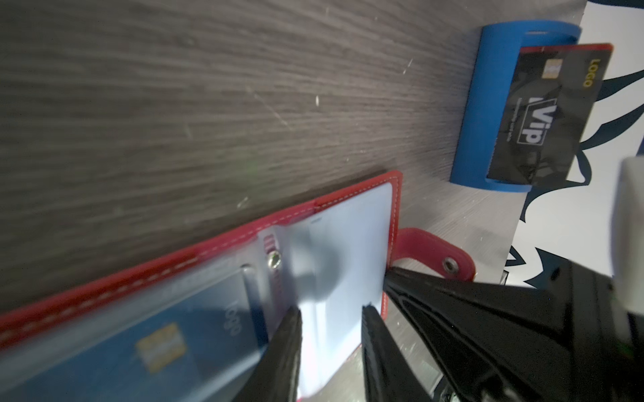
The depth of the spot at (x=571, y=123) is 5.7 inches.
Depth-wise, of the black VIP card near (x=550, y=114) and the spot at (x=202, y=311), the nearer is the spot at (x=202, y=311).
Measured from the camera, the spot at (x=283, y=65) is 2.7 inches away.
Going straight from the black VIP card near (x=550, y=114) to the blue card near (x=140, y=347) covers 9.1 inches.
The blue card near (x=140, y=347) has a depth from the camera of 2.2 inches.
The small blue stand near (x=488, y=104) is farther from the camera than the pale credit card near (x=347, y=250) by 2.2 inches.
